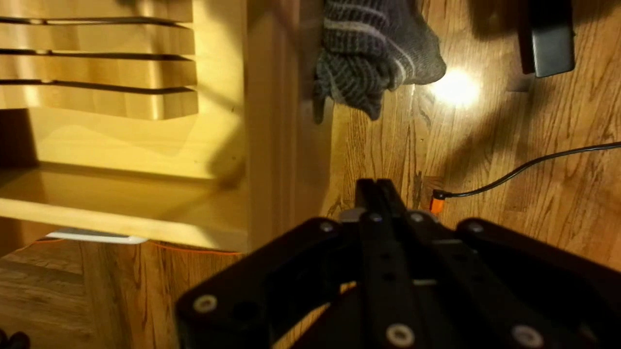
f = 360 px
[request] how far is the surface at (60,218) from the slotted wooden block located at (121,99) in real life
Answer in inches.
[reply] My estimate is 3.9 in.
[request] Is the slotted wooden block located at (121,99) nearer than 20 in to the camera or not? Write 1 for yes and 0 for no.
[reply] 1
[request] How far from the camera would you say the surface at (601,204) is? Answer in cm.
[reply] Somewhere near 95.5 cm.
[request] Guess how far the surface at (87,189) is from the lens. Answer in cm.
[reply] Close to 29.5 cm.
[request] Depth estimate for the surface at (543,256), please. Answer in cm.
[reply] I'd say 10.4 cm.
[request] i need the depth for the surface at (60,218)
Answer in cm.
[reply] Roughly 26.3 cm.
